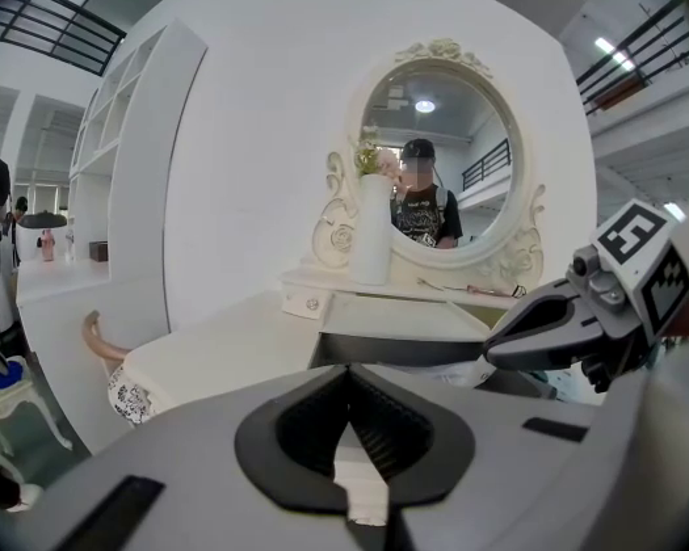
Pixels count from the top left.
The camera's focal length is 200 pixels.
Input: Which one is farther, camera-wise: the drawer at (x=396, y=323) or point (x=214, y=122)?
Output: Looking at the drawer at (x=396, y=323) and point (x=214, y=122), the one further back is point (x=214, y=122).
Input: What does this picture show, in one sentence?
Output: It shows a gripper's view of a cream vanity table, with a person in a black cap reflected in its decorative mirror.
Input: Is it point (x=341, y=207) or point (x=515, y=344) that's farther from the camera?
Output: As for point (x=341, y=207) and point (x=515, y=344), the farther away is point (x=341, y=207).
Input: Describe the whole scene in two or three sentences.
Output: A cream-coloured dressing table with an ornate round-topped mirror stands against a white wall, with a white vase of flowers on it and an open drawer below. Two grippers are in view, one pointing forward at the bottom and another at the right with black-and-white square markers. White shelving stands to the left, and metal railings can be seen higher up.
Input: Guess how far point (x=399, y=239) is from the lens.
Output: Point (x=399, y=239) lies at roughly 0.476 m from the camera.
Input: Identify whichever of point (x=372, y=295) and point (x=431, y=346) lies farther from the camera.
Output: Between point (x=372, y=295) and point (x=431, y=346), the object deeper in the scene is point (x=372, y=295).
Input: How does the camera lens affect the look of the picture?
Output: Wide-angle, fisheye-like distortion
